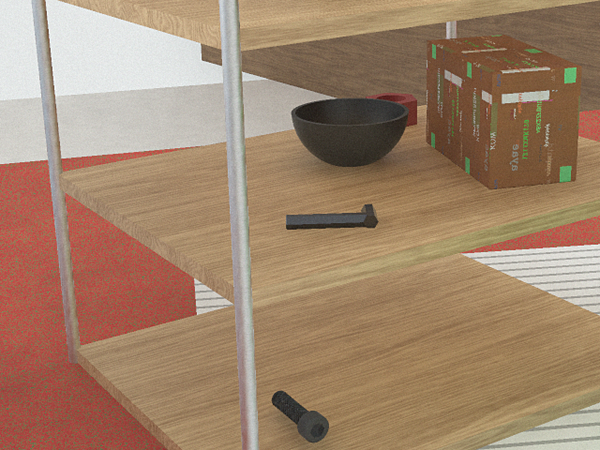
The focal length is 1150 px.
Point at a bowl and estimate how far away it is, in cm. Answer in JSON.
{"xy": [350, 138], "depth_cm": 80.1}
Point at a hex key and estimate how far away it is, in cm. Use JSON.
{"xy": [334, 219], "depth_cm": 70.3}
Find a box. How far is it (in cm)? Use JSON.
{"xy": [503, 110], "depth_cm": 75.3}
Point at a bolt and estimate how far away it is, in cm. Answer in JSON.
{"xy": [301, 417], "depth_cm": 73.7}
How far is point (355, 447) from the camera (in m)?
0.731
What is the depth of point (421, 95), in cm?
449.9
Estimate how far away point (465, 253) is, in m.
1.082
